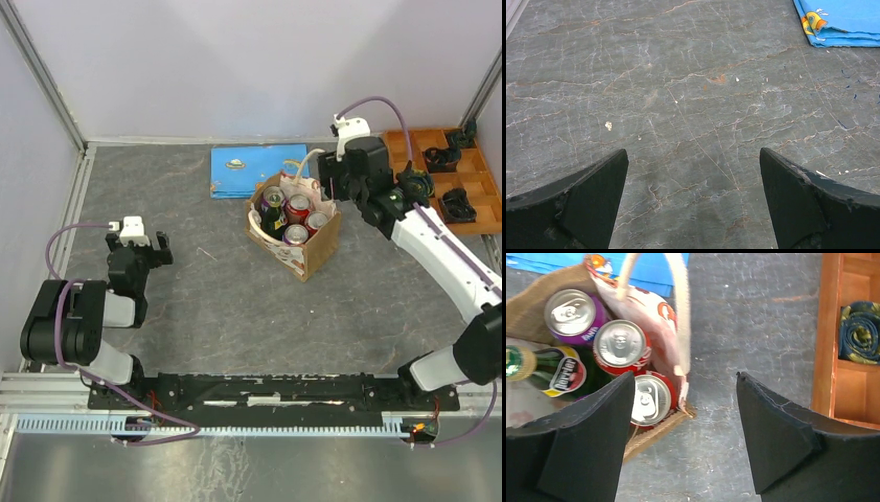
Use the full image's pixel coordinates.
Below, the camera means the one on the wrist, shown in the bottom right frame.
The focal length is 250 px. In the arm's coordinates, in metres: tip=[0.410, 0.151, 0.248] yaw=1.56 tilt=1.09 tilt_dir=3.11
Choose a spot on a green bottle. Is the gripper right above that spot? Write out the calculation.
Green bottle: pixel (515, 362)
Going straight down, the gripper lands at: (680, 388)
Offset right in the image ≈ -0.127 m
Offset up in the image ≈ 0.016 m
Image right, in the arm's axes = (cos(yaw), sin(yaw)) = (cos(1.56), sin(1.56)) = (0.011, 1.000)
Image up, in the arm's axes = (-sin(yaw), cos(yaw)) = (-1.000, 0.011)
Move = offset right × image right + offset up × image up = -0.127 × (0.011, 1.000) + 0.016 × (-1.000, 0.011) = (-0.017, -0.127) m
New position = tip + move = (0.410, 0.151) + (-0.017, -0.127) = (0.393, 0.024) m
Distance to move = √((-0.017)² + (-0.127)²) = 0.128 m
Lined up (within 0.02 m)? 0.128 ≥ 0.02, so no
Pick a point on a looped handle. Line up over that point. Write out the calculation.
Looped handle: pixel (678, 282)
Going straight down, the gripper lands at: (680, 388)
Offset right in the image ≈ -0.004 m
Offset up in the image ≈ 0.061 m
Image right, in the arm's axes = (cos(yaw), sin(yaw)) = (cos(1.56), sin(1.56)) = (0.011, 1.000)
Image up, in the arm's axes = (-sin(yaw), cos(yaw)) = (-1.000, 0.011)
Move = offset right × image right + offset up × image up = -0.004 × (0.011, 1.000) + 0.061 × (-1.000, 0.011) = (-0.061, -0.003) m
New position = tip + move = (0.410, 0.151) + (-0.061, -0.003) = (0.349, 0.148) m
Distance to move = √((-0.061)² + (-0.003)²) = 0.061 m
Lined up before moving (within 0.02 m)? 0.061 ≥ 0.02, so no
